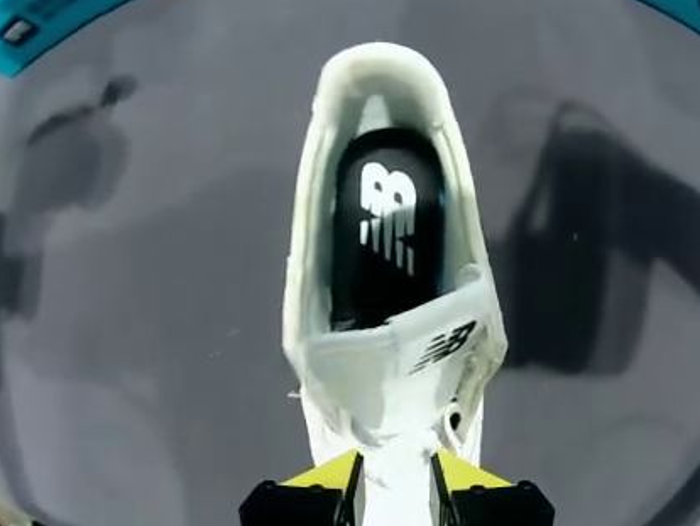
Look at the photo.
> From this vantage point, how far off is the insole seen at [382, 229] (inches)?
approximately 7.4in
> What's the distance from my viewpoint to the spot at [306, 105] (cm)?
approximately 23.1cm
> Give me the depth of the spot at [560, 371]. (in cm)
approximately 21.2cm
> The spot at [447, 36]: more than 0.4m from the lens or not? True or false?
false
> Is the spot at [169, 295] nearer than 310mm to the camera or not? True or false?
true
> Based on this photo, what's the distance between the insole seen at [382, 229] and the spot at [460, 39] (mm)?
approximately 169mm
